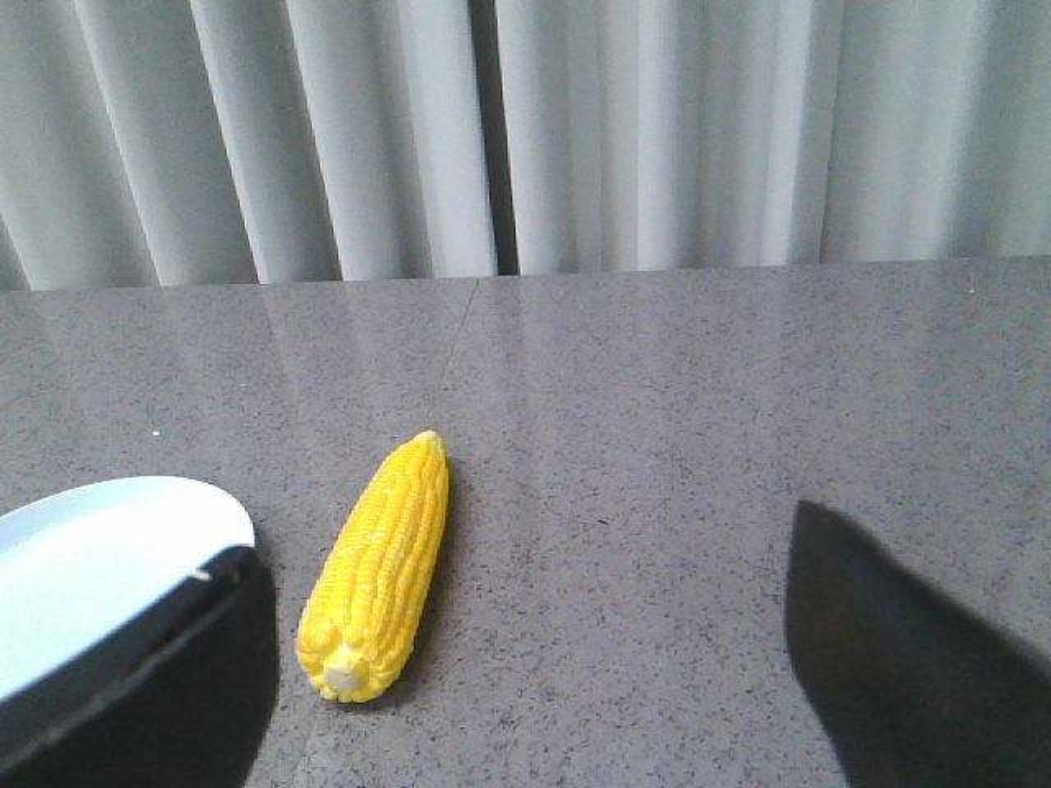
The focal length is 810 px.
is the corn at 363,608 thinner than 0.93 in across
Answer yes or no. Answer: no
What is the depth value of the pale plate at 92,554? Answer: 45.8 cm
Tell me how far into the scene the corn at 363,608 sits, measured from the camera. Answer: 34.5 cm
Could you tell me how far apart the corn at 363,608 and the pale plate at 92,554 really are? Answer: 20.7 cm
